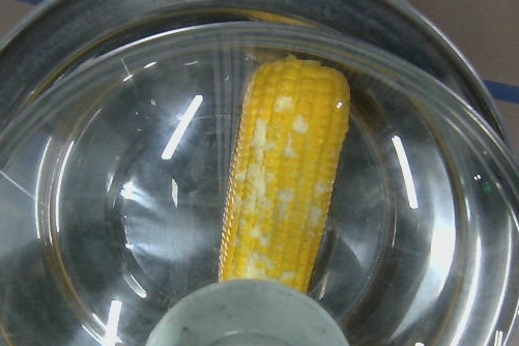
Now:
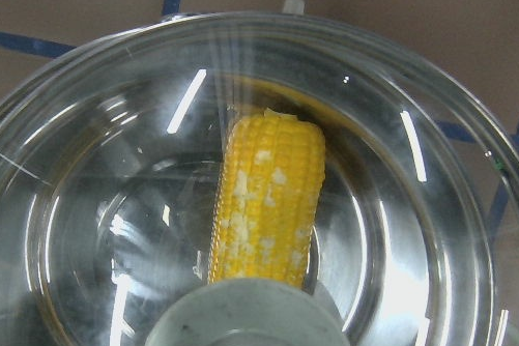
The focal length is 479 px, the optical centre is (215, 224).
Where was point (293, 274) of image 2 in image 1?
[312, 230]
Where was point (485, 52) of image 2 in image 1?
out of view
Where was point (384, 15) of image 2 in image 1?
out of view
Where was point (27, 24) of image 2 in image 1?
out of view
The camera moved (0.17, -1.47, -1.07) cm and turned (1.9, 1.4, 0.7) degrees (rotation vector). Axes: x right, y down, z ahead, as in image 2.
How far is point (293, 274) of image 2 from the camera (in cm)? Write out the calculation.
Same point in image 1: (312, 230)
Lens distortion: small
Without the rotation = (312, 230) rotated by (-1.9, -1.4, -0.7) degrees = (300, 245)
Parallax in y = 245 - 274 = -29 px
Pixels from centre = 245 - 224 = 21 px
Depth = (focal length * move down - pixels from centre * move ahead) / parallax = (479 * (-1.47) - 21 * (-1.07)) / (-29) = (-704.13 - (-22.47)) / (-29) = -681.66 / (-29) = 23.5 cm
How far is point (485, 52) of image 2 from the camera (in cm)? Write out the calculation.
Same point in image 1: out of view, so can't triangulate
Depth by eye: about 30.5 cm
